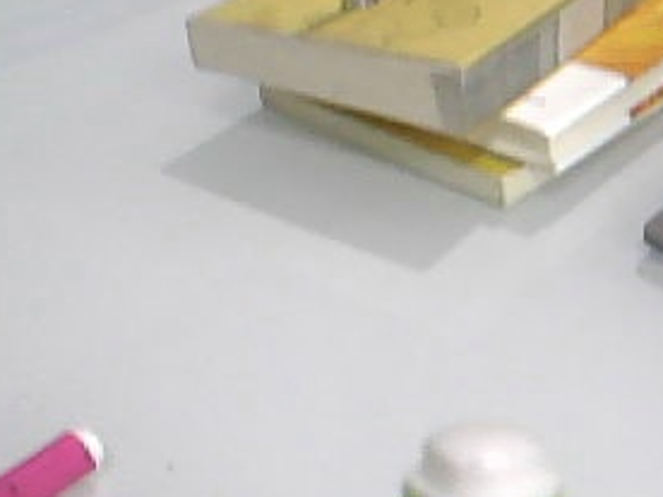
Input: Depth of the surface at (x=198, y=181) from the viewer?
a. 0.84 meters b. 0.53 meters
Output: b. 0.53 meters
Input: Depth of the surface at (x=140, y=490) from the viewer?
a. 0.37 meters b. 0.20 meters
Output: a. 0.37 meters
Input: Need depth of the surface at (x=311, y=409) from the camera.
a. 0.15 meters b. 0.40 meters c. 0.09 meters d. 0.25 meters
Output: b. 0.40 meters
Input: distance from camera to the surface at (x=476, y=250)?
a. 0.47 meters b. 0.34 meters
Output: a. 0.47 meters
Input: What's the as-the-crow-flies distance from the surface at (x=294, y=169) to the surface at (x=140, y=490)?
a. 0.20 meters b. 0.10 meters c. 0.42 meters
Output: a. 0.20 meters
